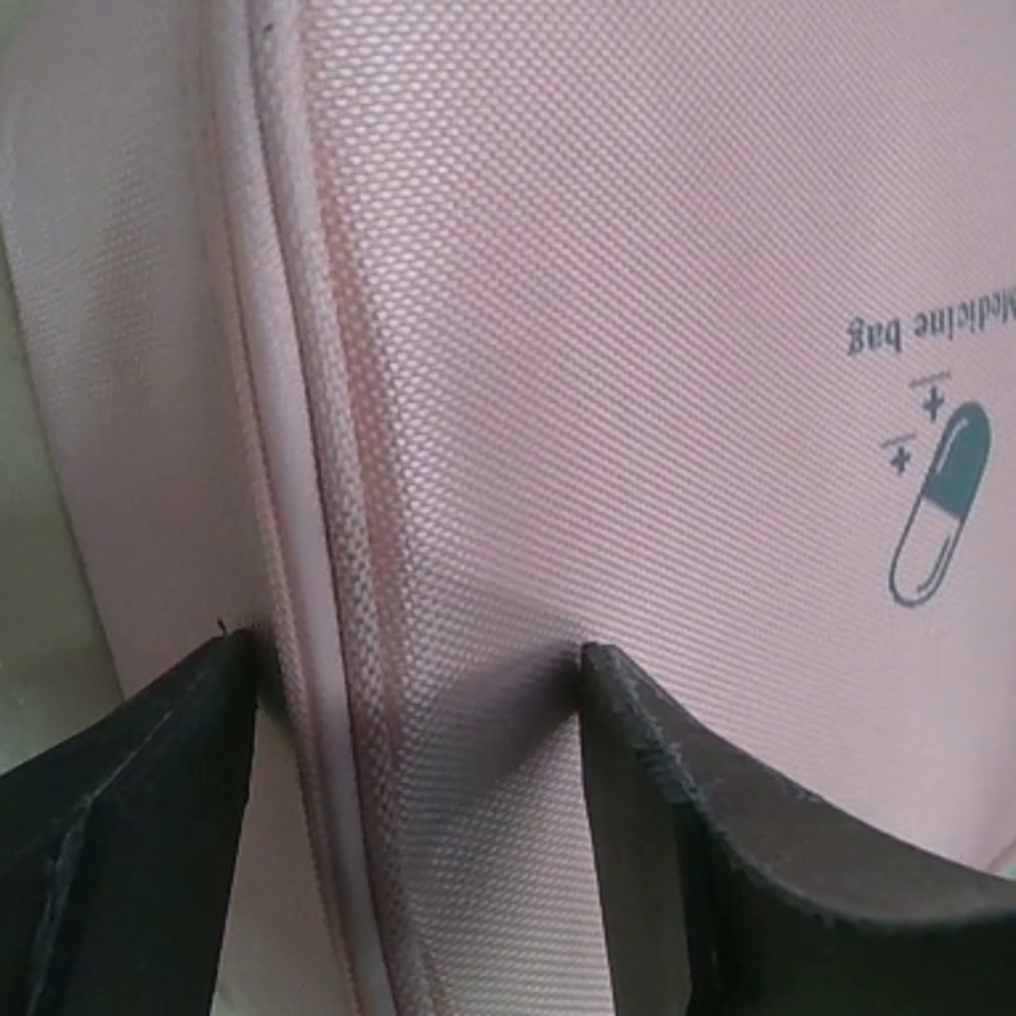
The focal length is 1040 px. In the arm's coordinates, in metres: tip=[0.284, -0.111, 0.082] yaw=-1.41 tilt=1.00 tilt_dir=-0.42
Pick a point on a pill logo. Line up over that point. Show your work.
Pill logo: pixel (945, 497)
Going straight down, the gripper lands at: (413, 662)
Error right in the image: about 0.110 m
Error up in the image: about 0.021 m
Image right, in the arm's axes = (cos(yaw), sin(yaw)) = (cos(-1.41), sin(-1.41)) = (0.160, -0.987)
Image up, in the arm's axes = (-sin(yaw), cos(yaw)) = (0.987, 0.160)
Move = error right * image right + error up * image up = 0.110 * (0.160, -0.987) + 0.021 * (0.987, 0.160) = (0.038, -0.105) m
Goal = tip + move = (0.284, -0.111) + (0.038, -0.105) = (0.322, -0.216) m
Length of the move = sqrt(0.038^2 + (-0.105)^2) = 0.112 m
Lined up already (within 0.02 m)? 0.112 >= 0.02, so no
